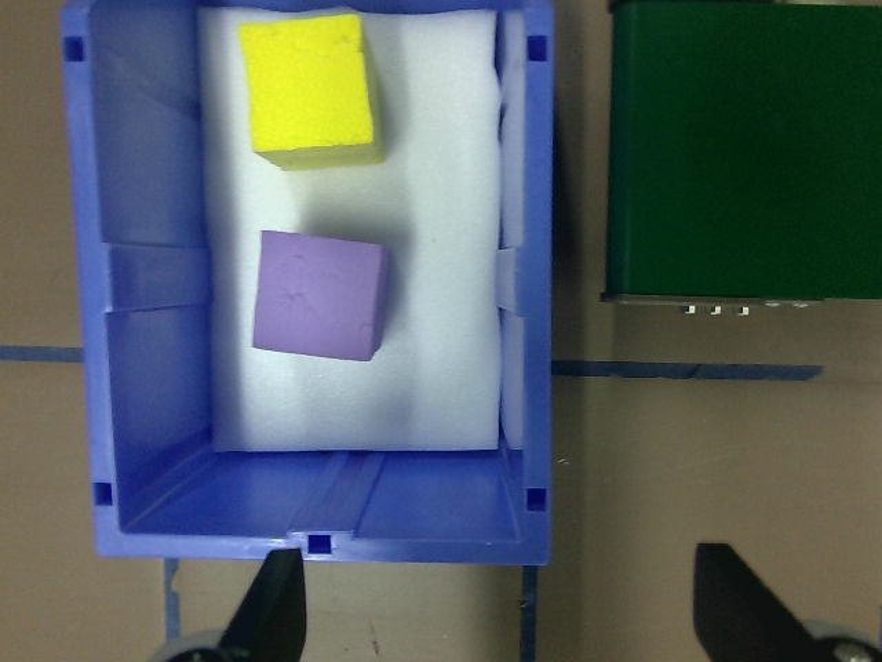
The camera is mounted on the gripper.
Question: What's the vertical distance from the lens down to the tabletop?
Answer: approx. 15.7 inches

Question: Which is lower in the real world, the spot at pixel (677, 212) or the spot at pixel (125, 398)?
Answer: the spot at pixel (677, 212)

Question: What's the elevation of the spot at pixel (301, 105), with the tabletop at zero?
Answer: approx. 3.7 inches

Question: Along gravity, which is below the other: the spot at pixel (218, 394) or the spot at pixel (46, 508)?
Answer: the spot at pixel (46, 508)

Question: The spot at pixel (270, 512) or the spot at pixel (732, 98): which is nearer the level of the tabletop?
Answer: the spot at pixel (732, 98)

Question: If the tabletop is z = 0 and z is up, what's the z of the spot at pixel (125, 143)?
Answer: approx. 4.5 inches

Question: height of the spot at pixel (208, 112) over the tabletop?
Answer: approx. 2.0 inches

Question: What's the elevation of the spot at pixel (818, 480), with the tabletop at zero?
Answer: approx. 0.0 inches

